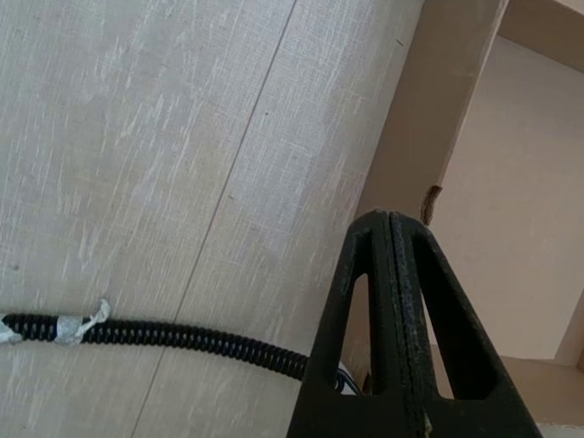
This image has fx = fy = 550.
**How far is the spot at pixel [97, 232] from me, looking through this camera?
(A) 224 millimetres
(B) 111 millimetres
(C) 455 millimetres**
(C)

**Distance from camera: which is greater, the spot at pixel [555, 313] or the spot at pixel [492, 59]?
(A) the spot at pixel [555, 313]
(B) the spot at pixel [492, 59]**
(A)

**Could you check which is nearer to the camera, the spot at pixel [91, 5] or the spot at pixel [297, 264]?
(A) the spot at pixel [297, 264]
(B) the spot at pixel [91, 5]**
(B)

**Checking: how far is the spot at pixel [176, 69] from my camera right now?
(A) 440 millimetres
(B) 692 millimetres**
(A)

